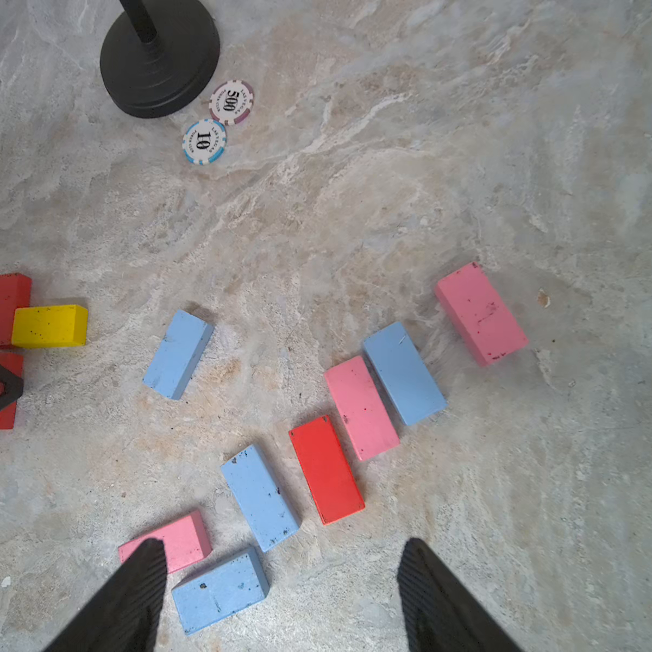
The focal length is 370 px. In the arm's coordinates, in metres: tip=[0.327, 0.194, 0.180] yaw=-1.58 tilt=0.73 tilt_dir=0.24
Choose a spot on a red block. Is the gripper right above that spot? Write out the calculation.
Red block: pixel (318, 449)
Going straight down, the gripper lands at: (330, 484)
Gap right in the picture ≈ -0.007 m
Gap up in the picture ≈ 0.021 m
Picture right, in the arm's axes = (cos(yaw), sin(yaw)) = (cos(-1.58), sin(-1.58)) = (-0.009, -1.000)
Picture up, in the arm's axes = (-sin(yaw), cos(yaw)) = (1.000, -0.009)
Move = gap right × picture right + gap up × picture up = -0.007 × (-0.009, -1.000) + 0.021 × (1.000, -0.009) = (0.021, 0.007) m
Goal = tip + move = (0.327, 0.194) + (0.021, 0.007) = (0.348, 0.201) m
Distance to move = √(0.021² + 0.007²) = 0.022 m
Lined up (within 0.02 m)? 0.022 ≥ 0.02, so no
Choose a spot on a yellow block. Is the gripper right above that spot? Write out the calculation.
Yellow block: pixel (46, 324)
Going straight down, the gripper lands at: (330, 484)
Gap right in the picture ≈ -0.232 m
Gap up in the picture ≈ 0.112 m
Picture right, in the arm's axes = (cos(yaw), sin(yaw)) = (cos(-1.58), sin(-1.58)) = (-0.009, -1.000)
Picture up, in the arm's axes = (-sin(yaw), cos(yaw)) = (1.000, -0.009)
Move = gap right × picture right + gap up × picture up = -0.232 × (-0.009, -1.000) + 0.112 × (1.000, -0.009) = (0.114, 0.231) m
Goal = tip + move = (0.327, 0.194) + (0.114, 0.231) = (0.441, 0.425) m
Distance to move = √(0.114² + 0.231²) = 0.258 m
Lined up (within 0.02 m)? 0.258 ≥ 0.02, so no
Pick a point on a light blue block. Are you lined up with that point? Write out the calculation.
Light blue block: pixel (220, 591)
Going straight down, the gripper lands at: (330, 484)
Gap right in the picture ≈ -0.073 m
Gap up in the picture ≈ -0.065 m
Picture right, in the arm's axes = (cos(yaw), sin(yaw)) = (cos(-1.58), sin(-1.58)) = (-0.009, -1.000)
Picture up, in the arm's axes = (-sin(yaw), cos(yaw)) = (1.000, -0.009)
Move = gap right × picture right + gap up × picture up = -0.073 × (-0.009, -1.000) + (-0.065) × (1.000, -0.009) = (-0.064, 0.074) m
Goal = tip + move = (0.327, 0.194) + (-0.064, 0.074) = (0.263, 0.268) m
Distance to move = √((-0.064)² + 0.074²) = 0.098 m
Lined up (within 0.02 m)? 0.098 ≥ 0.02, so no
